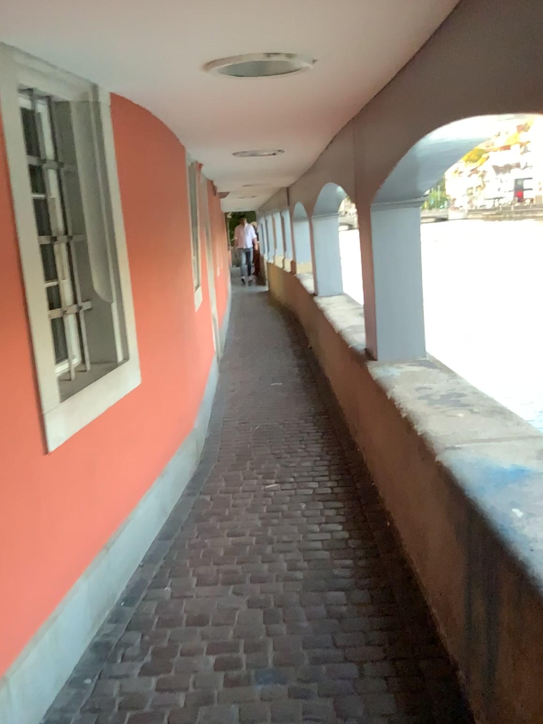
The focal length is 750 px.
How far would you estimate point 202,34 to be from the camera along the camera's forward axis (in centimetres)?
216

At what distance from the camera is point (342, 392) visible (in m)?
4.38

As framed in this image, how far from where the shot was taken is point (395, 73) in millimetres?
2827

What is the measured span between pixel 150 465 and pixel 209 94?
172 cm

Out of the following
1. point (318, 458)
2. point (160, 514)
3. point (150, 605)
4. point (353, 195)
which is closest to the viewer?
point (150, 605)

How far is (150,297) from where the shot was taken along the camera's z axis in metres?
3.79

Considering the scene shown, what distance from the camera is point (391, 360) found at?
412 cm

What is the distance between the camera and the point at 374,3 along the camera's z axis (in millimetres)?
1970

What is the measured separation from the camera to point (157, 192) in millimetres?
3909

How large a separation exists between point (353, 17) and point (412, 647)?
194cm

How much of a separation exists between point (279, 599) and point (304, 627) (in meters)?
0.23

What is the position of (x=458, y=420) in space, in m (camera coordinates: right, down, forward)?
(0.70, 0.22, 2.80)

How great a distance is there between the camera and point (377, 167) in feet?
11.9

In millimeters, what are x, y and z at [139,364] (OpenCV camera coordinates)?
(-629, 10, 3541)

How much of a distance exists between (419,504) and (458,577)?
67 cm

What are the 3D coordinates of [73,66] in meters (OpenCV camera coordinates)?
(-0.68, -1.01, 2.56)

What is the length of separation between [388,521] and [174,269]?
1816 mm

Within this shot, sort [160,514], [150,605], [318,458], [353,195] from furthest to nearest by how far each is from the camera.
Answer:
[318,458]
[353,195]
[160,514]
[150,605]

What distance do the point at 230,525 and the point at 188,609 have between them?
31.1 inches

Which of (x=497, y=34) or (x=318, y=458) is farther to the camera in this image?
(x=318, y=458)

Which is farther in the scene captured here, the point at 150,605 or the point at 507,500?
the point at 150,605

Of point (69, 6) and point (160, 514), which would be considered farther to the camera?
point (160, 514)

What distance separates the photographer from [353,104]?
3.49 m
